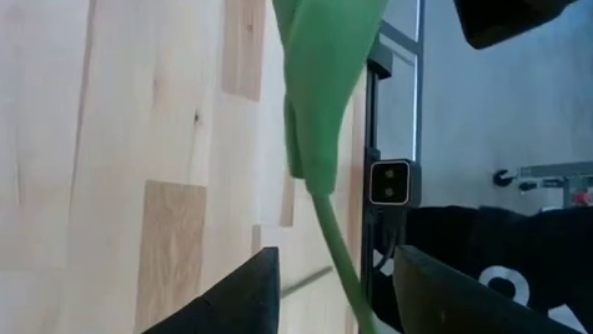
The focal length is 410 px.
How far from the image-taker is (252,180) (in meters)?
0.33

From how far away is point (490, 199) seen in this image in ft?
8.85

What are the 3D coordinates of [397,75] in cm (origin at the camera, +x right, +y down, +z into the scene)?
(52.6, -47.1, 212.6)

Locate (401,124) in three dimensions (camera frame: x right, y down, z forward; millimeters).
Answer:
(545, -218, 2109)

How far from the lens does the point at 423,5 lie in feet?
7.56

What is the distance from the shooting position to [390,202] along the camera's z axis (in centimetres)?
40.2

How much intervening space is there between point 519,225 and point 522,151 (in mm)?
2588

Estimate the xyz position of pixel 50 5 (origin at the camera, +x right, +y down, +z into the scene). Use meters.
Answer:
(-0.141, -0.092, 0.240)

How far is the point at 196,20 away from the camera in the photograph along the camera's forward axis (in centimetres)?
30.6

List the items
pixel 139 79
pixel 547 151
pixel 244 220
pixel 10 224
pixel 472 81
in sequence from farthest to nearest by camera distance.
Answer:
pixel 547 151
pixel 472 81
pixel 244 220
pixel 139 79
pixel 10 224

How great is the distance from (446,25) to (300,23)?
2.65 meters

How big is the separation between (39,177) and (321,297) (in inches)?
9.87

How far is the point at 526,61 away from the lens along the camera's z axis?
3239 millimetres

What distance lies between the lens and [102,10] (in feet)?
0.85

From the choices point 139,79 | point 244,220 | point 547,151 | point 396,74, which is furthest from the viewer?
point 547,151

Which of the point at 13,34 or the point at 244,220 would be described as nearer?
the point at 13,34

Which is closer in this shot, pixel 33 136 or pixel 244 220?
pixel 33 136

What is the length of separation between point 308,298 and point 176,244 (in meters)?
0.14

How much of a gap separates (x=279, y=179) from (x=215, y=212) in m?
0.07

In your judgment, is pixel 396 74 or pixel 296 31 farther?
pixel 396 74

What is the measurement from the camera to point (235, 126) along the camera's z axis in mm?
322

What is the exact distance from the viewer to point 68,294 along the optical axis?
0.23 meters

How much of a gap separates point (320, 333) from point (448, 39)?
8.007 ft
